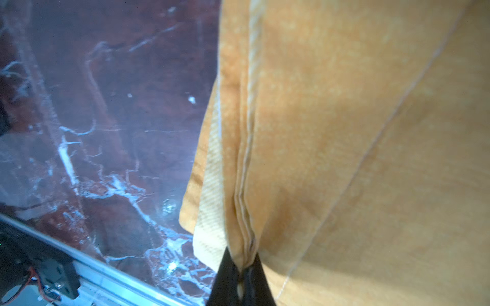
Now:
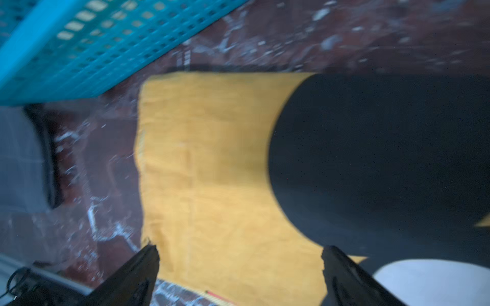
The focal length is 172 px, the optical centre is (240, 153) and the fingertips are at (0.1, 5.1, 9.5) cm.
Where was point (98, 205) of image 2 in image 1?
[76, 142]
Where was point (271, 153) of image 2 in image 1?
out of view
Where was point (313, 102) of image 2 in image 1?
out of view
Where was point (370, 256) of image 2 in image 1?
out of view
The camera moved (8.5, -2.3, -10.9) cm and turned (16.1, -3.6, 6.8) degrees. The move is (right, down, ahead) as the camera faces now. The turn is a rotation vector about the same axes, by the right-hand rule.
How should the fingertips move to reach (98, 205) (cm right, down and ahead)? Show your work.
Same point in image 1: (76, 142)
Lens distortion: small
With the camera's turn undone = (76, 142) rotated by (-16.1, 3.6, -6.8) degrees = (93, 209)
Parallax in x = 93 - 98 = -5 px, too small to triangulate
Depth by eye: about 25.6 cm
Right of the camera: about -21.1 cm
Down from the camera: about 7.2 cm
Offset = (right, down, depth) - fingertips = (-21.1, 7.2, 25.6) - (0.1, 5.1, 9.5) = (-21.2, 2.1, 16.1) cm
Between the fingers? no
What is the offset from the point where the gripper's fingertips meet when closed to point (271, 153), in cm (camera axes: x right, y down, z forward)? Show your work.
Same point in image 1: out of view, so can't triangulate
Depth by eye: about 14.8 cm
Right of the camera = (x - centre x) * depth / focal length = (271 - 240) * 14.8 / 172 = 2.7 cm
Down from the camera = (y - centre y) * depth / focal length = (153 - 153) * 14.8 / 172 = 0.0 cm
Offset = (right, down, depth) - fingertips = (2.7, 0.0, 14.8) - (0.1, 5.1, 9.5) = (2.6, -5.1, 5.3) cm
Between the fingers? no
